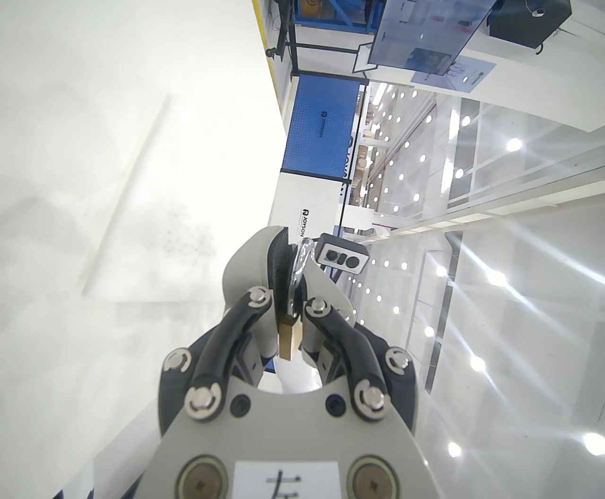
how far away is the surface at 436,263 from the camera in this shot Estimated at 515.1 centimetres.
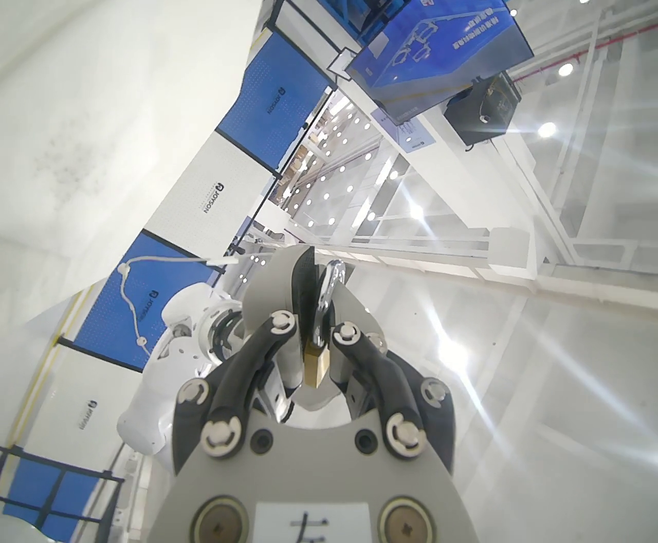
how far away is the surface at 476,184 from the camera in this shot Estimated at 334.5 centimetres.
